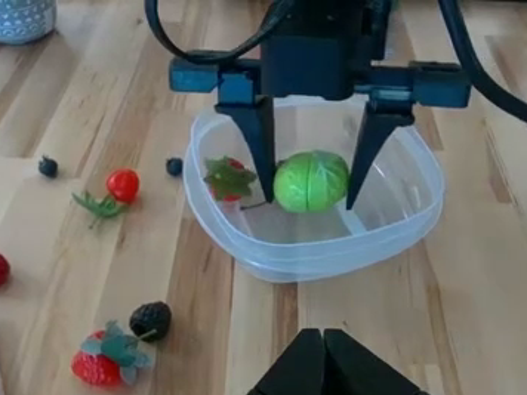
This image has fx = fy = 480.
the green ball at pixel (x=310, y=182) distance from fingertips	216 millimeters
